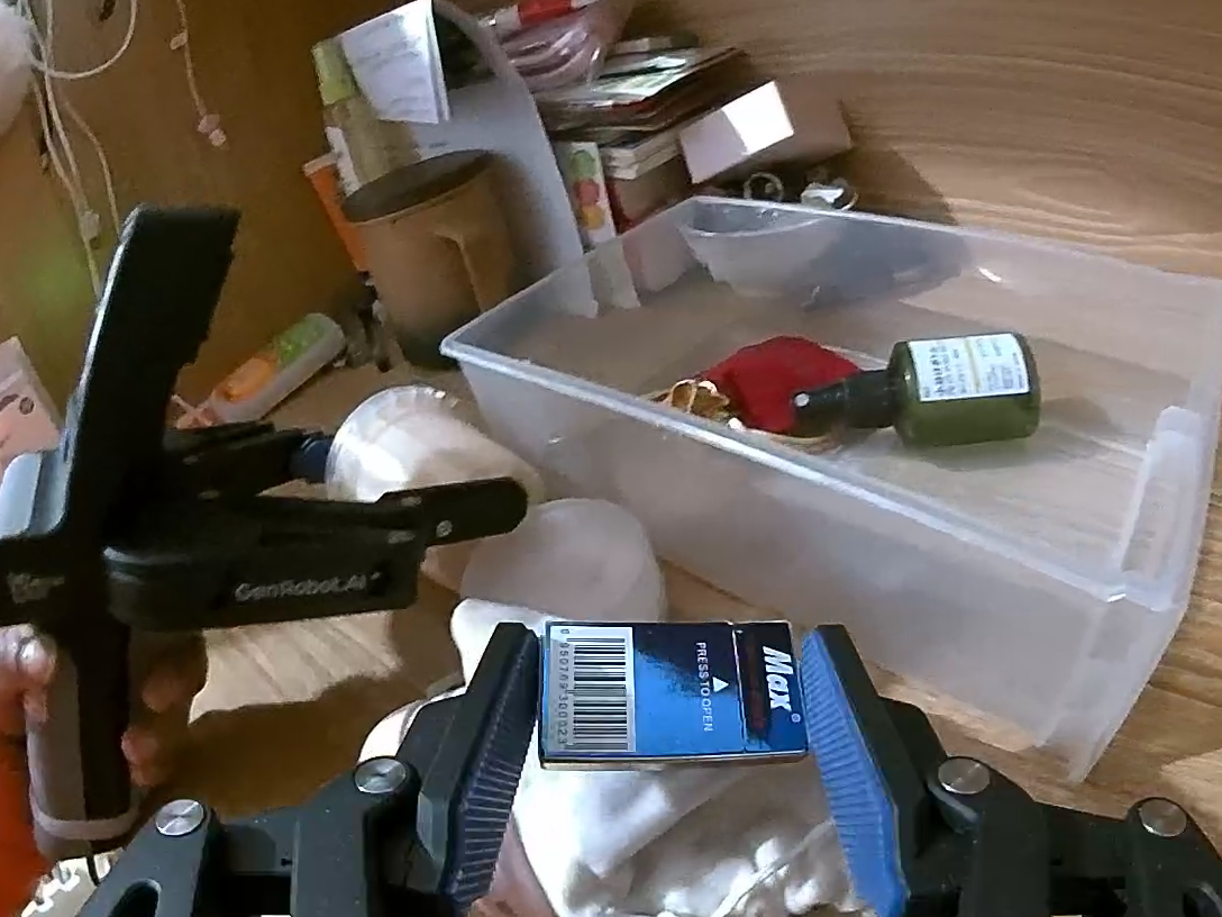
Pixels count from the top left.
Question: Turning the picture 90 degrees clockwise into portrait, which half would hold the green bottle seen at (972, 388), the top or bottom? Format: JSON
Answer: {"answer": "bottom"}

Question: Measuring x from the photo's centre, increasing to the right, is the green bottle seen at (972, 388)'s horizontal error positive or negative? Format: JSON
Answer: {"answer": "positive"}

